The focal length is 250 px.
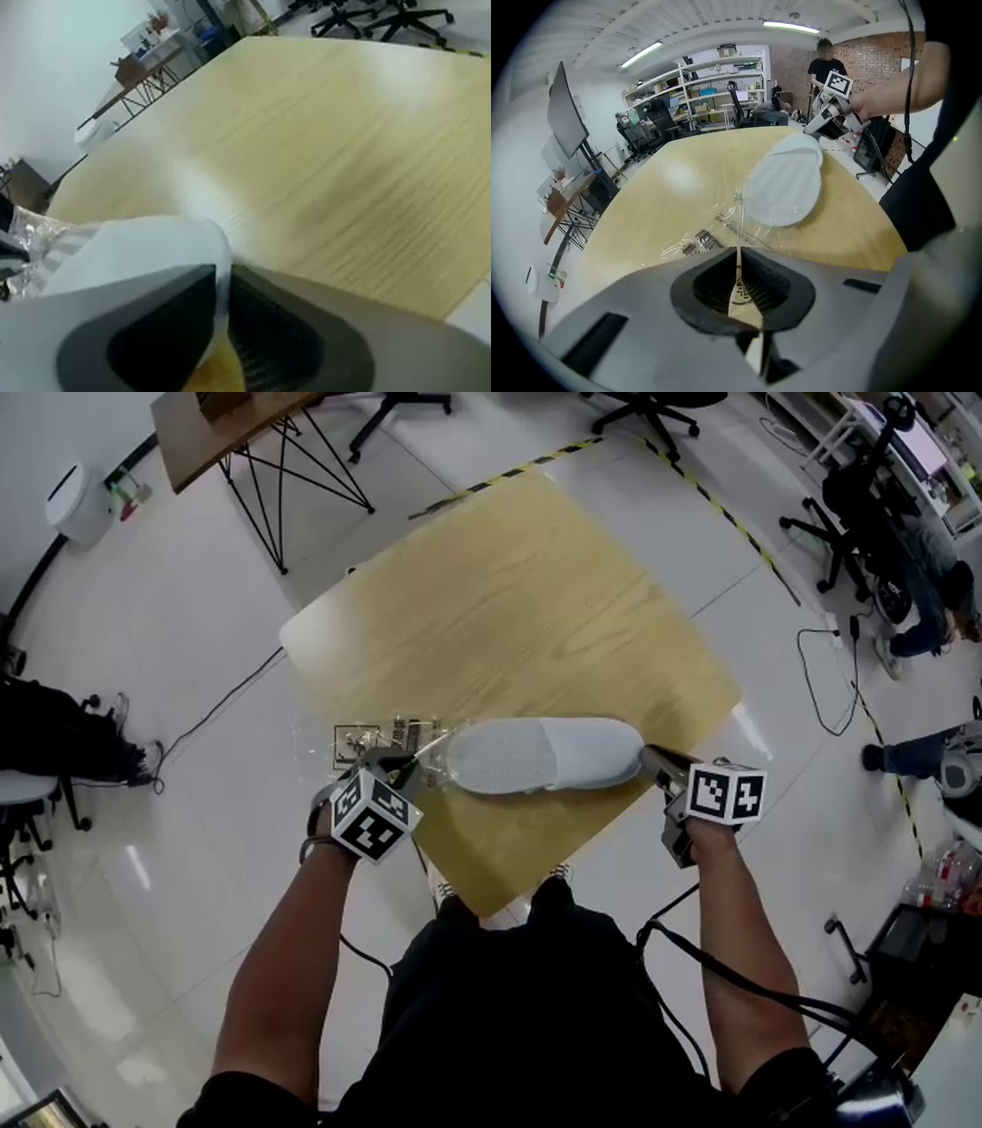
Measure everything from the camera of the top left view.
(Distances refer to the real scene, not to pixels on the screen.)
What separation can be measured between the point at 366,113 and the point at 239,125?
5.69 inches

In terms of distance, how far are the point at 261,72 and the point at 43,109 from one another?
358.5 centimetres

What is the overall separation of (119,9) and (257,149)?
330.9cm

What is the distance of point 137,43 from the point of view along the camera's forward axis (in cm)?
181.9

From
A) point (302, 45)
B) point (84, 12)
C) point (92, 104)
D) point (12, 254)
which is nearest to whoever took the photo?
point (12, 254)

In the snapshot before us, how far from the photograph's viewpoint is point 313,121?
0.731ft

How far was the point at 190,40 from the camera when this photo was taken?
1775 mm

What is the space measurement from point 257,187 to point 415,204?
11.8cm

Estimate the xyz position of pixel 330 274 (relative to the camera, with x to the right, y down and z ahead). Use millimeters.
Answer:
(47, 44, 137)

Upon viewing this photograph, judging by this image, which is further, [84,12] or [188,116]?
[84,12]

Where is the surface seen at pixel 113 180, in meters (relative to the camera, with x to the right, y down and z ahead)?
(-0.216, -0.020, 0.376)

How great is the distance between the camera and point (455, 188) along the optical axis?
0.401 ft

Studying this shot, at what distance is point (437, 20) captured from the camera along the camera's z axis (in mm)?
1266

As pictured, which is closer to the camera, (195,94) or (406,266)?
(406,266)

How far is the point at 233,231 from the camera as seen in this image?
0.632 feet

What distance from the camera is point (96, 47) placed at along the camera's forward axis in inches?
93.92

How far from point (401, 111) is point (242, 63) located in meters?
0.33

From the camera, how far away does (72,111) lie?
2709 mm

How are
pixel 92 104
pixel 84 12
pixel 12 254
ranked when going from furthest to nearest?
pixel 92 104
pixel 84 12
pixel 12 254

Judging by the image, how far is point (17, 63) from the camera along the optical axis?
2.11 m

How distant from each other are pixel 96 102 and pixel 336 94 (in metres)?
3.43

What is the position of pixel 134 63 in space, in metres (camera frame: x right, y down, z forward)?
(-0.637, -0.739, 1.199)

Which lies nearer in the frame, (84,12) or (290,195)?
(290,195)
